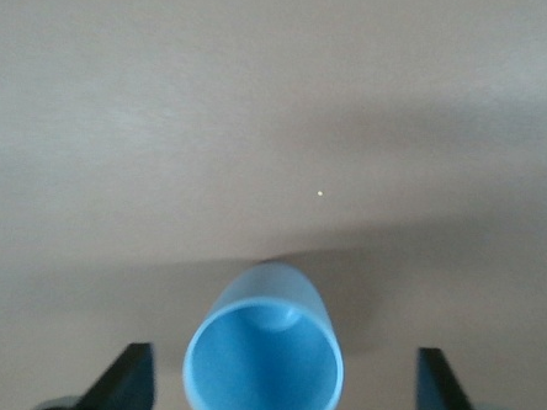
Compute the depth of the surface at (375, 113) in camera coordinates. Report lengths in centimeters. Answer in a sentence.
Relative to the camera, the surface at (375, 113) sits at a depth of 31.6 centimeters.
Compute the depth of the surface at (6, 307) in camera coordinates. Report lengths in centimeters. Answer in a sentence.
Relative to the camera, the surface at (6, 307) sits at a depth of 34.8 centimeters.
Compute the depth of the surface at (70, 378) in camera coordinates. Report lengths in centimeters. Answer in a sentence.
Relative to the camera, the surface at (70, 378) sits at a depth of 35.6 centimeters.
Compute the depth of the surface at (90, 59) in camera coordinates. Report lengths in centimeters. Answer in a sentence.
Relative to the camera, the surface at (90, 59) sits at a depth of 31.8 centimeters.
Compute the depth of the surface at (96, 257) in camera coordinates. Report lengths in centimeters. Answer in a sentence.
Relative to the camera, the surface at (96, 257) sits at a depth of 34.0 centimeters.
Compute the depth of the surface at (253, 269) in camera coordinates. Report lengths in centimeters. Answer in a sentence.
Relative to the camera, the surface at (253, 269) sits at a depth of 33.3 centimeters.
